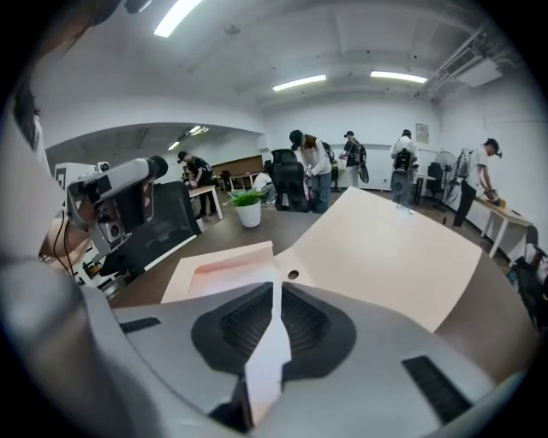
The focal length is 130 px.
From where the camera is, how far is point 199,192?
2171mm

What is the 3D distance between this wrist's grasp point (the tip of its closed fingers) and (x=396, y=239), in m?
0.221

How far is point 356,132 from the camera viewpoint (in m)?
2.981

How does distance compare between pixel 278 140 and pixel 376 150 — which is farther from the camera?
pixel 278 140

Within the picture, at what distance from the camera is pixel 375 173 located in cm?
326.8

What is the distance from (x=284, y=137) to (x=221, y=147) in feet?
10.568

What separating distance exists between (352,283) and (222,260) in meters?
0.265

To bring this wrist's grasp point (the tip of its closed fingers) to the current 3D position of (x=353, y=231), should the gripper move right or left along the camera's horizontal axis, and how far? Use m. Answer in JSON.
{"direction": "right", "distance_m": 0.164}

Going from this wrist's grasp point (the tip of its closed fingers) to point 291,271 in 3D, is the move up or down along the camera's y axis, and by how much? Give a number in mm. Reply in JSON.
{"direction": "down", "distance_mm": 68}

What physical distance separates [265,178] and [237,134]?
3130mm

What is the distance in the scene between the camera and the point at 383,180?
3.241 metres

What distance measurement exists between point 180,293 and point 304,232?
0.390 meters

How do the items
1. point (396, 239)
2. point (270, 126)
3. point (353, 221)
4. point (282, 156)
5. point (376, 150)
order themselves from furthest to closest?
1. point (270, 126)
2. point (376, 150)
3. point (282, 156)
4. point (353, 221)
5. point (396, 239)

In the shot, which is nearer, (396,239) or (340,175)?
(396,239)

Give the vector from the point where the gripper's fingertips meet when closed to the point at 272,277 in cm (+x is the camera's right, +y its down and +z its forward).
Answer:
(-0.2, 7.8, 17.0)

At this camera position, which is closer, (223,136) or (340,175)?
(340,175)

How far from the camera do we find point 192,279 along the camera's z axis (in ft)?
0.731

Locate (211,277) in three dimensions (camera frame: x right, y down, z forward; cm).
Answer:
(-14.6, 13.1, 25.9)

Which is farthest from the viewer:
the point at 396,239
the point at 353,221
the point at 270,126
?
the point at 270,126

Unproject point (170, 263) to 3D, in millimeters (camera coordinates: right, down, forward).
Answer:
(-353, 148, 347)

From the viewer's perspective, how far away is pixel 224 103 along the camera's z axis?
2.577m

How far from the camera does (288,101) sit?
3.360m

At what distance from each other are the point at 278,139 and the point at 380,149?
333.7 centimetres

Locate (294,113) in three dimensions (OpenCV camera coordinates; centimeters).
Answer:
(56.6, -348.1, 350.4)

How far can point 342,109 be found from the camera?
285.2 centimetres

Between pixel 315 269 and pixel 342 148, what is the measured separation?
4.308 meters

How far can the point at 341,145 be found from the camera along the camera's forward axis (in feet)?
11.045
